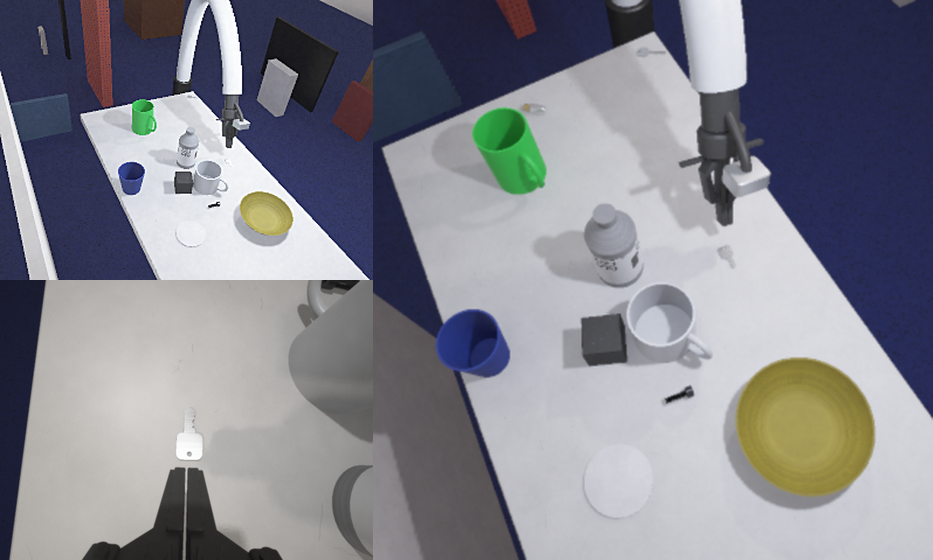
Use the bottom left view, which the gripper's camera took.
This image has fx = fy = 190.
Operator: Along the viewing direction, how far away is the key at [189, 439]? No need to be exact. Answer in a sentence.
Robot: From the viewpoint of this photo, the key at [189, 439] is 14 centimetres away.
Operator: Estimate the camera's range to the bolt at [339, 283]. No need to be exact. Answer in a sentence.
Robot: The bolt at [339, 283] appears at a camera distance of 19 centimetres.
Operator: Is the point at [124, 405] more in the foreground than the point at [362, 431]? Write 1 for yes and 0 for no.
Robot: 1
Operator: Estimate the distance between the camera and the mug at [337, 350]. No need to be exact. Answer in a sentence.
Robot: Measured from the camera, the mug at [337, 350] is 13 centimetres away.
